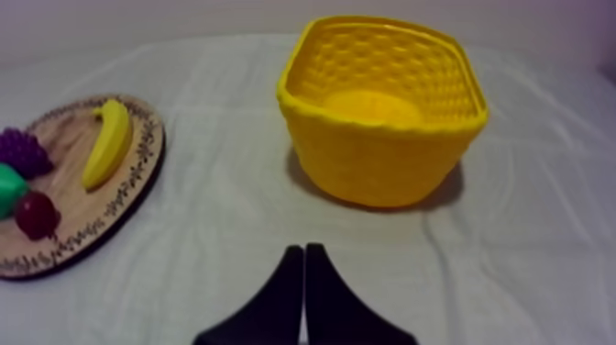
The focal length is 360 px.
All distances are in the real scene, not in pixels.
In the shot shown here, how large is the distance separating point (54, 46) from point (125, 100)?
370 mm

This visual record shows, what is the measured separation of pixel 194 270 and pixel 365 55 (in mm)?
316

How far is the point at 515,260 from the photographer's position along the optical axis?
11.37 inches

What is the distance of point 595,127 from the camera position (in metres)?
0.44

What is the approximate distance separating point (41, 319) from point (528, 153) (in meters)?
0.56

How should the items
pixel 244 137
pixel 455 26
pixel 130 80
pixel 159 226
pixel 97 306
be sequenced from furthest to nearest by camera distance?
1. pixel 455 26
2. pixel 130 80
3. pixel 244 137
4. pixel 159 226
5. pixel 97 306

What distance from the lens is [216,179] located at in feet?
1.15

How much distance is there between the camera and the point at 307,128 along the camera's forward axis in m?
0.27

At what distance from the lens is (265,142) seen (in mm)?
389

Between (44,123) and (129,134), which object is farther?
(44,123)

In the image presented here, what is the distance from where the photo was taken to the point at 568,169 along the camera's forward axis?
0.37 meters

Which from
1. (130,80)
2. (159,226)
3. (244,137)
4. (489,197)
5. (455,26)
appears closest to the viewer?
(159,226)

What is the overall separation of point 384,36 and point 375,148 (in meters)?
0.21

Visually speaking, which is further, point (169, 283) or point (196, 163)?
point (196, 163)

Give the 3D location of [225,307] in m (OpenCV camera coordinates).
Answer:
(-0.073, 0.104, 0.258)

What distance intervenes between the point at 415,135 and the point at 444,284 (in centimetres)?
12.8

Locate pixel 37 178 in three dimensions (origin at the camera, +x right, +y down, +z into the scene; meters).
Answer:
(-0.350, 0.005, 0.342)

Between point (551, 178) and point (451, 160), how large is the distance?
0.19m

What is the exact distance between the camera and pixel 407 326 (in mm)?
251

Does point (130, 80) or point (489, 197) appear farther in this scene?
point (130, 80)

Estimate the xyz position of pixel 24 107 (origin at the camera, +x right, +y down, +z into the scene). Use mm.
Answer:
(-507, -115, 453)

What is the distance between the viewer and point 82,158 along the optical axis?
1.205 ft

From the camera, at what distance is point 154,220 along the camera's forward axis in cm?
31.1
